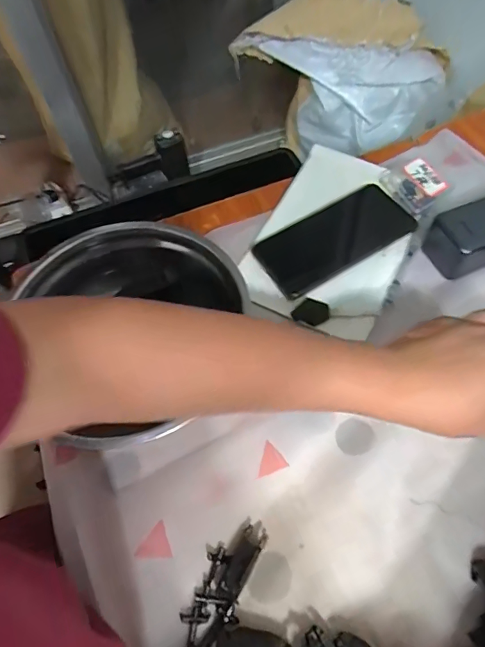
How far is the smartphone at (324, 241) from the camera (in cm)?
47.0
